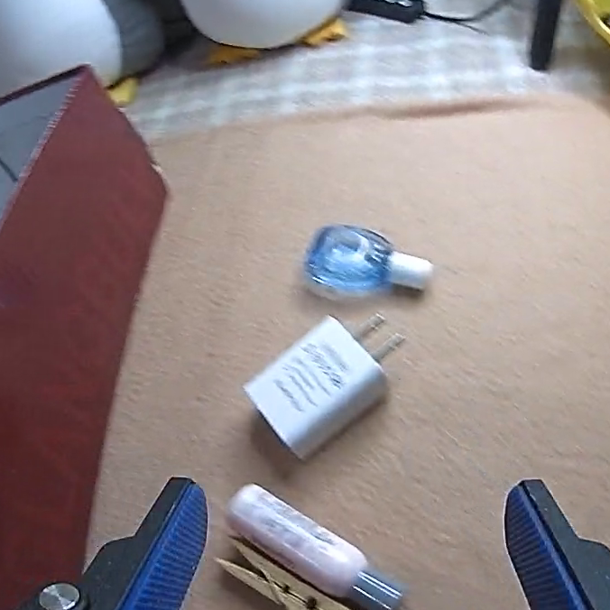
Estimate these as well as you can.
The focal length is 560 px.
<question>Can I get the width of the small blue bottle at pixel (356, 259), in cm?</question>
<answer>The small blue bottle at pixel (356, 259) is approximately 3.2 cm in width.</answer>
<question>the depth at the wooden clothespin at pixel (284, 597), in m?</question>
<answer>Seen from the camera, the wooden clothespin at pixel (284, 597) lies at a depth of 0.189 m.</answer>
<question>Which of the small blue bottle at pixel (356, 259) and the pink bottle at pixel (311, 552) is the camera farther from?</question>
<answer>Looking at the small blue bottle at pixel (356, 259) and the pink bottle at pixel (311, 552), the one further back is the small blue bottle.</answer>
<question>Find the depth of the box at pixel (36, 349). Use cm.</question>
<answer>In camera coordinates, the box at pixel (36, 349) has a depth of 20.2 cm.</answer>
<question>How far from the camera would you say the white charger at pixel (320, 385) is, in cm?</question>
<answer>The range from the camera to the white charger at pixel (320, 385) is 21.4 cm.</answer>
